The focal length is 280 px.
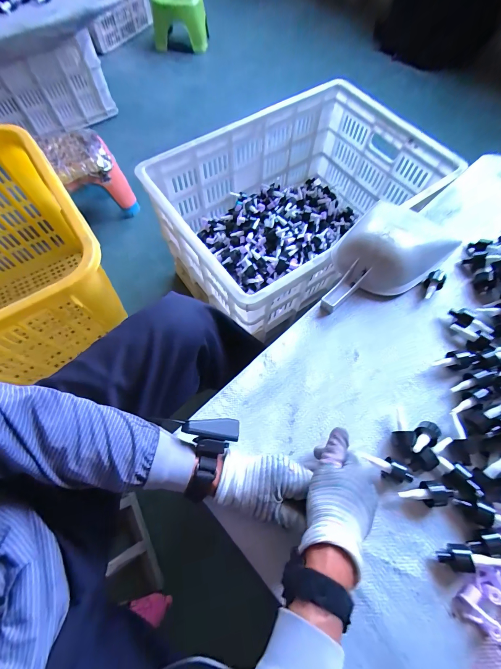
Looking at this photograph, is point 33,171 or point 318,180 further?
point 318,180

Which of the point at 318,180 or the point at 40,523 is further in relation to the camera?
the point at 318,180

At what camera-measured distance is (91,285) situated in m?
0.60

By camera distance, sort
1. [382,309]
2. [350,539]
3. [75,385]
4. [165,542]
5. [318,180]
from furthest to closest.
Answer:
[318,180]
[165,542]
[382,309]
[75,385]
[350,539]

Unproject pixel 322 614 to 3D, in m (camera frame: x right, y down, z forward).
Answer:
(0.057, 0.222, 0.224)

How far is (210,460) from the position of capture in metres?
0.35

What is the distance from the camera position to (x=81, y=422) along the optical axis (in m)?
0.31

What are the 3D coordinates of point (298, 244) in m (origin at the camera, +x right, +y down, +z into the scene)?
(0.136, -0.258, 0.807)

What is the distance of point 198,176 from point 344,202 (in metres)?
0.53

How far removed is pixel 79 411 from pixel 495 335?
0.63m

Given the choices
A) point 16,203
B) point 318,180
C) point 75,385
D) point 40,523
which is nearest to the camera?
point 40,523

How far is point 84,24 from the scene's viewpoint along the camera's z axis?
3.533 feet

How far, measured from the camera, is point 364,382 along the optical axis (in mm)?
461

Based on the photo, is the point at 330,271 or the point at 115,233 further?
the point at 115,233

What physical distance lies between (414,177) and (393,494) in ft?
2.75

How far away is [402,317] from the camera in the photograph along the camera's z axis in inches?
20.03

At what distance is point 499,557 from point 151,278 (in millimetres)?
1146

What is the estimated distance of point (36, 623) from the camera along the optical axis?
267 mm

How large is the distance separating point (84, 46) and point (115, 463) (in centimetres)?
169.3

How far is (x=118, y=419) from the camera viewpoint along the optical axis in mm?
338

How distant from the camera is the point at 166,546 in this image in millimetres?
772

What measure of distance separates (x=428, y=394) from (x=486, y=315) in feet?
0.61

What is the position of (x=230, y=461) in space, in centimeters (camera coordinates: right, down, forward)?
(-2.6, 16.2, 36.1)
